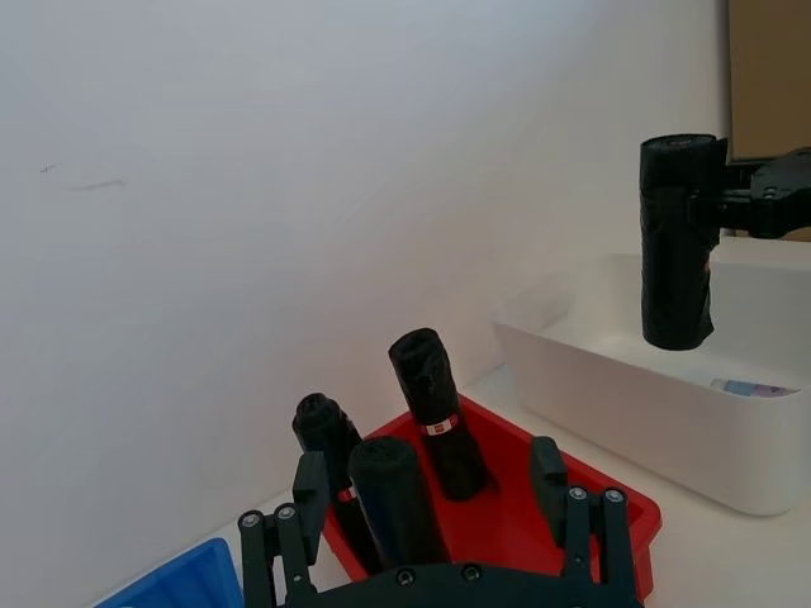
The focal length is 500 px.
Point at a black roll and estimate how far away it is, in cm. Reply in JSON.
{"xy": [418, 355], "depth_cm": 39.2}
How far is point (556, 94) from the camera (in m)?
0.628
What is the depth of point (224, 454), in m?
0.499
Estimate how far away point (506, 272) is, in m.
0.636
